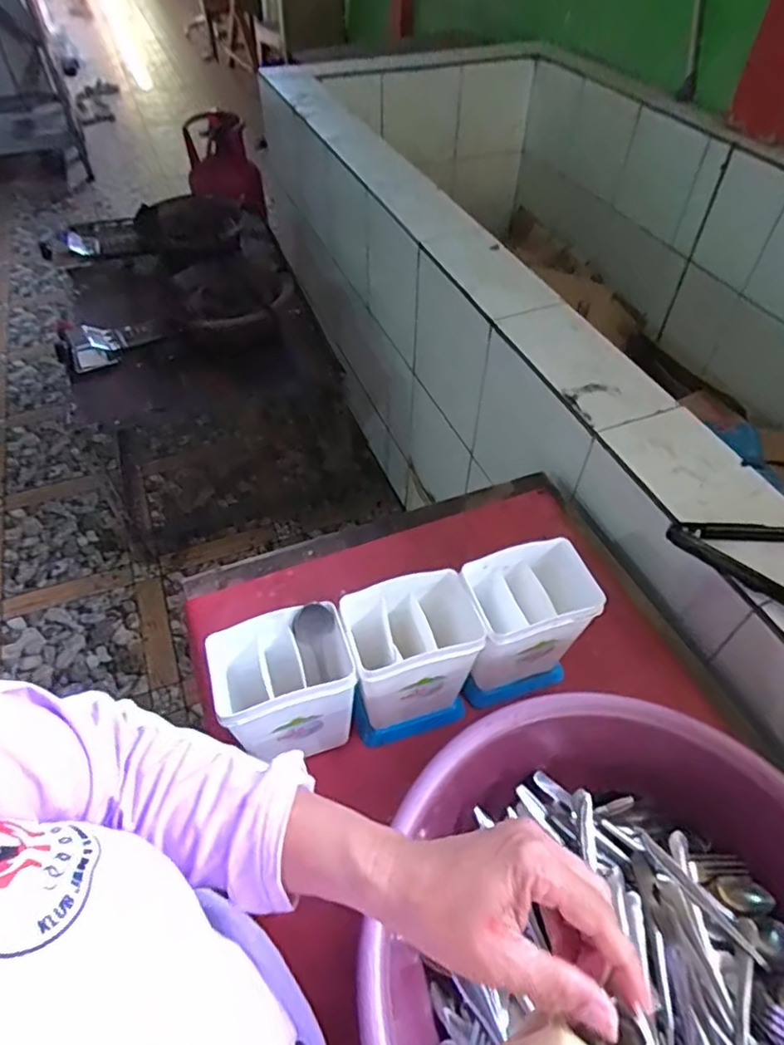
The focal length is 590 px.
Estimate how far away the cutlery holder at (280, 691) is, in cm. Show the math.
Edge pixels: (273, 611), (273, 759)
Actual size ≈ 14.5 cm
Size in the image = 759 - 611 = 148 px
Depth = focal length · actual size / size in the image = 590 · 14.5 / 148 = 57.8 cm
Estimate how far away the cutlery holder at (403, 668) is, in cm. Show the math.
Edge pixels: (404, 576), (432, 729)
Actual size ≈ 16.3 cm
Size in the image = √((432 - 404)² + (729 - 576)²) = 156 px
Depth = focal length · actual size / size in the image = 590 · 16.3 / 156 = 61.6 cm
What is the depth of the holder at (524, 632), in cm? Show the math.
Edge pixels: (531, 541), (530, 692)
Actual size ≈ 16.3 cm
Size in the image = √((531 - 530)² + (692 - 541)²) = 151 px
Depth = focal length · actual size / size in the image = 590 · 16.3 / 151 = 63.7 cm
